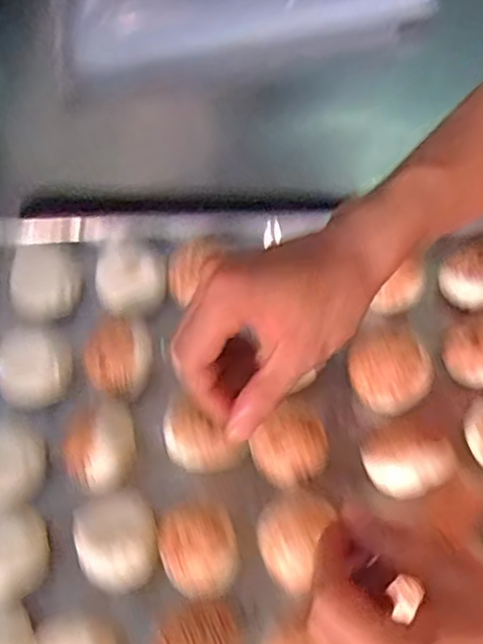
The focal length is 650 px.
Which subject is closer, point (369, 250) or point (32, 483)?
point (369, 250)

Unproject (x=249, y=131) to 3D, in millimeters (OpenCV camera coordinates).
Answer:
(13, -220, 809)

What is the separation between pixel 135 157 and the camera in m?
0.786

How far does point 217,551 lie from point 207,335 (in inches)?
6.62

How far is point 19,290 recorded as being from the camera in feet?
1.804

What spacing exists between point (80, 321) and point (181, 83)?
0.332 meters

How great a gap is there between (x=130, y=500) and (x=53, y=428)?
8.7cm

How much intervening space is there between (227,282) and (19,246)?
31.5 centimetres

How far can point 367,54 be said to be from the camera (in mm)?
780

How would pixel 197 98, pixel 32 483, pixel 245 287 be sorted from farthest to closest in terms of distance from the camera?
pixel 197 98 → pixel 32 483 → pixel 245 287

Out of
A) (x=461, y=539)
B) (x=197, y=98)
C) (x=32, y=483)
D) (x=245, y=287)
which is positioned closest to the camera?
(x=245, y=287)

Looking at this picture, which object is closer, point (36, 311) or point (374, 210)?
point (374, 210)

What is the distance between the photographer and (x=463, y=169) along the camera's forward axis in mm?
355

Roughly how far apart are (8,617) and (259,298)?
0.887 feet

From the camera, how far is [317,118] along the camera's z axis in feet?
2.687

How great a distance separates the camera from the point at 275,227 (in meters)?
0.556

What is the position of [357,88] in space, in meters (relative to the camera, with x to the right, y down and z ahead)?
(0.142, -0.272, 0.804)

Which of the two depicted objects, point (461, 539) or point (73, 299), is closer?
point (461, 539)

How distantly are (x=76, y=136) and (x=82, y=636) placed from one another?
0.527 meters

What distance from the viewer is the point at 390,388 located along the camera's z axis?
466mm

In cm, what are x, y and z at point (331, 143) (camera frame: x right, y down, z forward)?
(11.8, -21.9, 84.8)

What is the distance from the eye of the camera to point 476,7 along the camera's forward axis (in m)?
0.782

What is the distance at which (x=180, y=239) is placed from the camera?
22.07 inches
